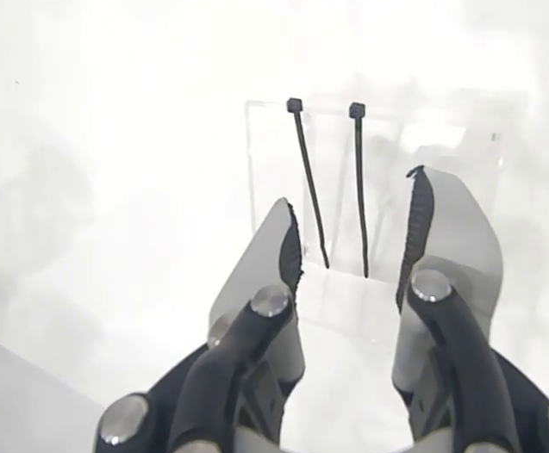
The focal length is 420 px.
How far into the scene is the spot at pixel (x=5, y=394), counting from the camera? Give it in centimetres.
277.1 centimetres
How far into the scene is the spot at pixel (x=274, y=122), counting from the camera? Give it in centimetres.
19.0 centimetres
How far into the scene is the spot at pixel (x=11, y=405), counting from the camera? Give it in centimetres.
279.9 centimetres
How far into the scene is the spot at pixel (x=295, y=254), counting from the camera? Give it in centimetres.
11.3 centimetres
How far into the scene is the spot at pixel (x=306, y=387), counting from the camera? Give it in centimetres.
25.1 centimetres
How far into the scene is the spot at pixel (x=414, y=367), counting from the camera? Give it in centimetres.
8.2 centimetres
